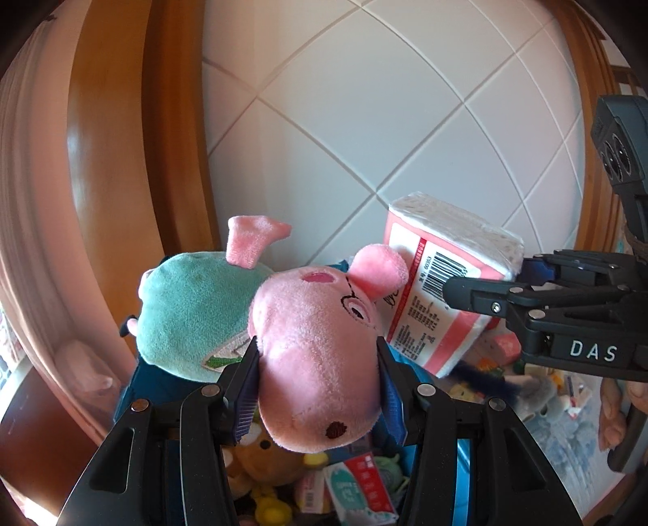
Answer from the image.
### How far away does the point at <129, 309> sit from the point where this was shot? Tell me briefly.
Somewhere near 58 cm.

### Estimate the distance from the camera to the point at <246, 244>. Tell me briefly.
Looks like 14 cm.

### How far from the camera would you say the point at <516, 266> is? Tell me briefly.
Somewhere near 10 cm.

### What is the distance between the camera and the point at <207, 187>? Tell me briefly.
Approximately 54 cm.

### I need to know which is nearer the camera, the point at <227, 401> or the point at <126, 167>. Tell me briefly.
It looks like the point at <227, 401> is nearer.

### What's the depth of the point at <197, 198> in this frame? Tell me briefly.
I'd estimate 51 cm.

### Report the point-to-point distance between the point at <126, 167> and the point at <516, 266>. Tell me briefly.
Just about 68 cm.

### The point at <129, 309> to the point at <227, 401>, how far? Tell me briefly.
Around 74 cm.

